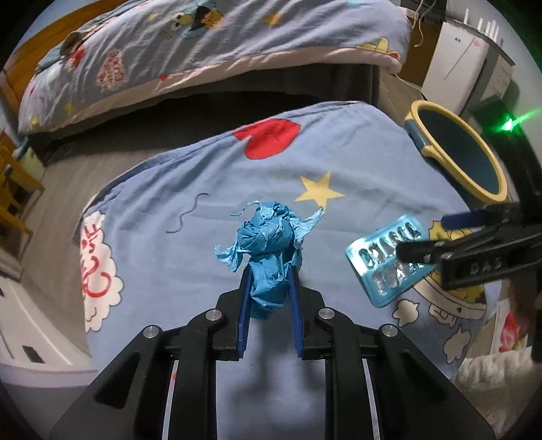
### Depth-wise, which is further back, pixel 242,219 or pixel 282,117?
Pixel 282,117.

### Depth-wise, which is further back, pixel 321,379 or pixel 438,188?
Pixel 438,188.

### Depth-wise, which is further back, pixel 93,258 or pixel 258,397?
Pixel 93,258.

### Is pixel 195,187 less than 17 centimeters away from where the picture was taken? (Y/N)
N.

